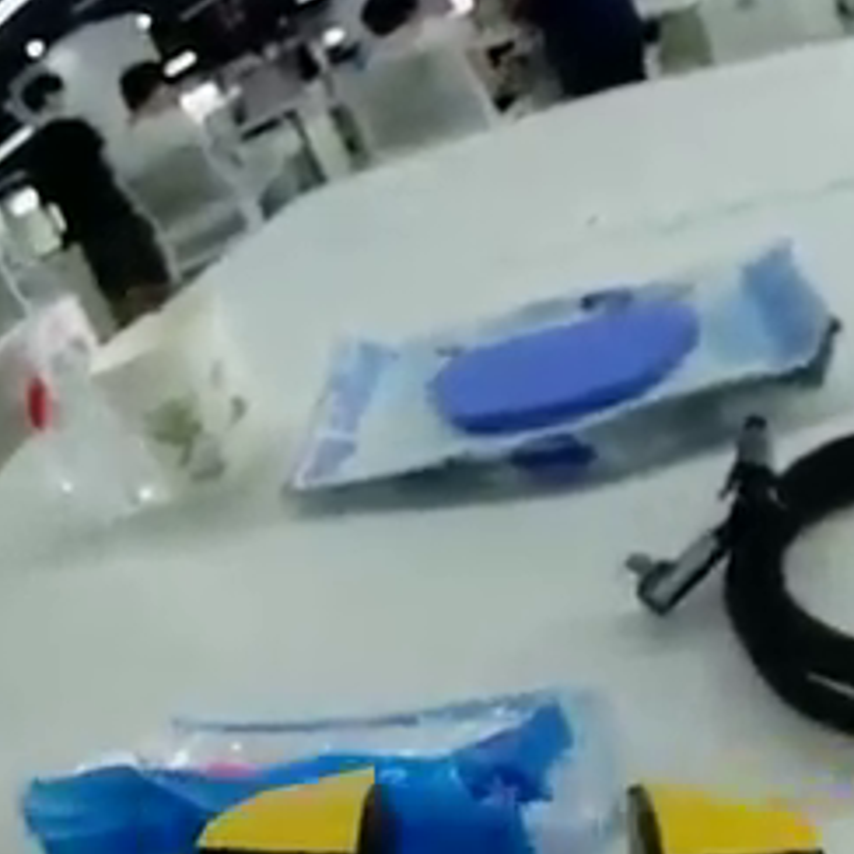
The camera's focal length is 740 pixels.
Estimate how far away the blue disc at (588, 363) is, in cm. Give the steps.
Actual span ≈ 10.2 cm
Opposite edges: (443, 409), (697, 329)
Apparent span = √((697 - 443)² + (409 - 329)²) = 266 px
Depth = focal length · actual span / apparent span = 740 · 10.2 / 266 = 28.4 cm
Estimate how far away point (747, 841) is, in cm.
8.2
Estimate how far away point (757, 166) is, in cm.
44.5
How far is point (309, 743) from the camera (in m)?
0.18
